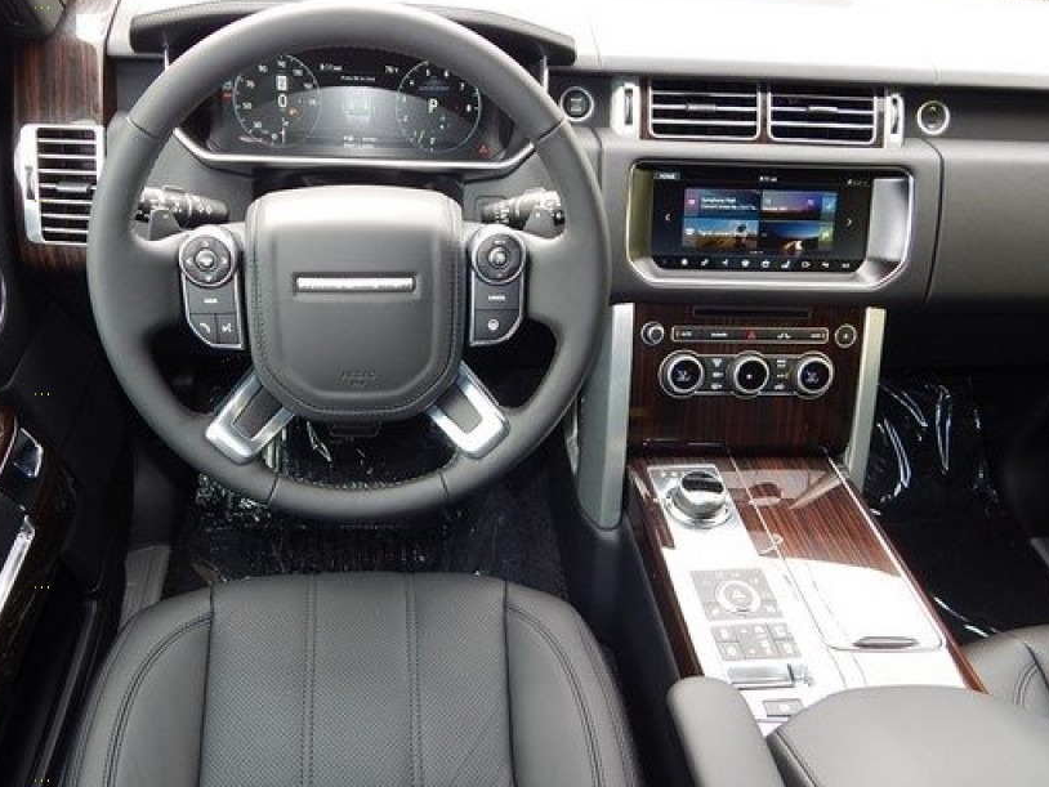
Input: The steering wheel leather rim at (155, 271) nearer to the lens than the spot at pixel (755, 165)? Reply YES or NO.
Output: YES
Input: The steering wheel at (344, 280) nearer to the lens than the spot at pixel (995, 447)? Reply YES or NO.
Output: YES
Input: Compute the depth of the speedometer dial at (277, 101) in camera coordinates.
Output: It's roughly 125.0 cm from the lens.
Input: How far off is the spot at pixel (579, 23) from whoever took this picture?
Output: Roughly 128.8 cm from the viewpoint.
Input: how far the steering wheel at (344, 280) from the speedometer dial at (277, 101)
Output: Best guess: 24.5 cm.
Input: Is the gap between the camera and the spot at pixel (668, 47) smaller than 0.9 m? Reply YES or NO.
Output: NO
